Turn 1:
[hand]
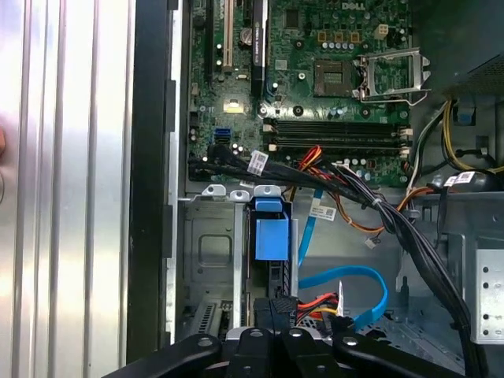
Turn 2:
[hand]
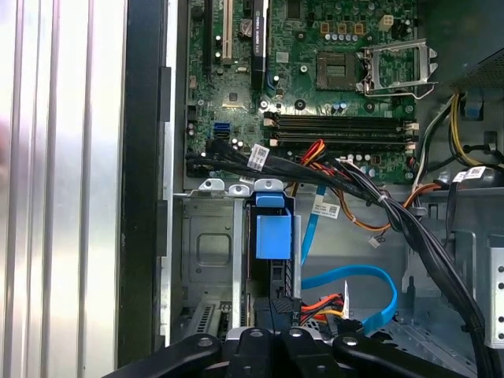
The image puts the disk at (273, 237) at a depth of 19 centimetres.
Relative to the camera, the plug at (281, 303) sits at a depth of 18 centimetres.
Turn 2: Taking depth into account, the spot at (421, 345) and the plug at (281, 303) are 17 centimetres apart.
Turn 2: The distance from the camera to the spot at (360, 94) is 34 centimetres.
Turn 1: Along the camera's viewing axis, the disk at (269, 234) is 20 centimetres out.
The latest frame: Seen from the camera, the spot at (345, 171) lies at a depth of 28 centimetres.
